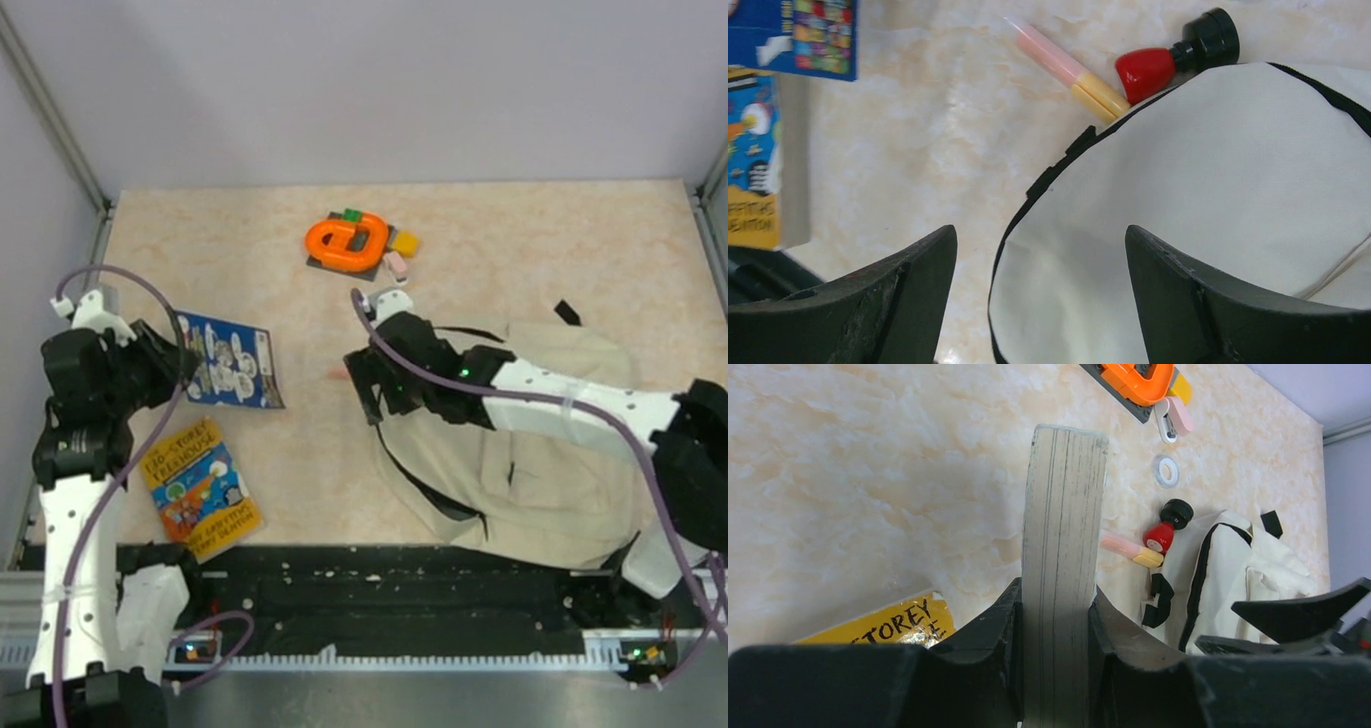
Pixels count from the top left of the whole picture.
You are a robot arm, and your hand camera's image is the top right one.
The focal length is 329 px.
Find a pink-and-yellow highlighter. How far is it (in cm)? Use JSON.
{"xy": [1064, 68], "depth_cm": 24.3}
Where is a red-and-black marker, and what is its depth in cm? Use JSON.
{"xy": [1171, 59], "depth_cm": 22.1}
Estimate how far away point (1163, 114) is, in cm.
17.7
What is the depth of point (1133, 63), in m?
0.223
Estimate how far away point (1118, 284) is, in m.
0.197
